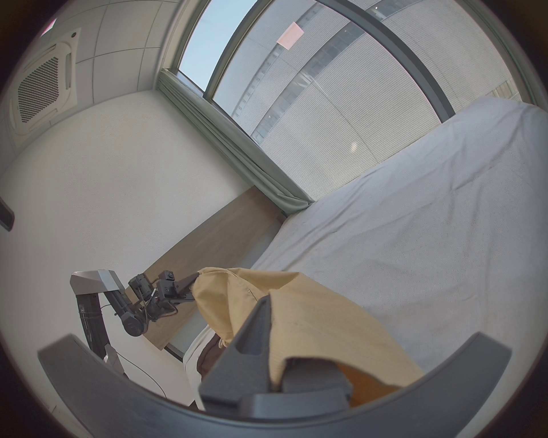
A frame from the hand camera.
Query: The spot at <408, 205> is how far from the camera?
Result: roughly 37.2 cm
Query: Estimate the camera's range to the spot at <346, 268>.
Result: roughly 40.1 cm
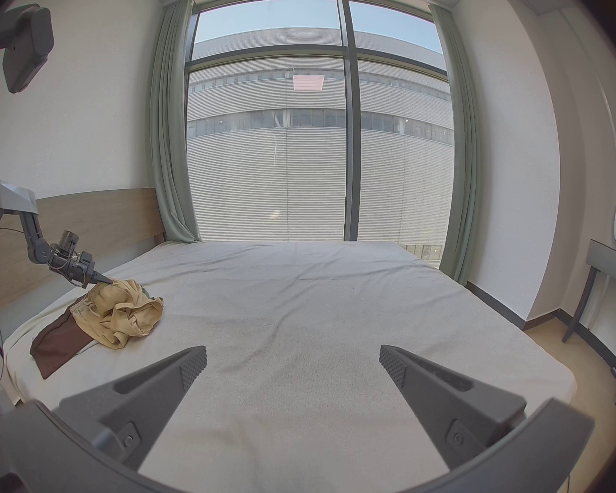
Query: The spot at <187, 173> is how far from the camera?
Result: roughly 125.8 cm
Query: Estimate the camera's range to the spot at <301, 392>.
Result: roughly 30.7 cm
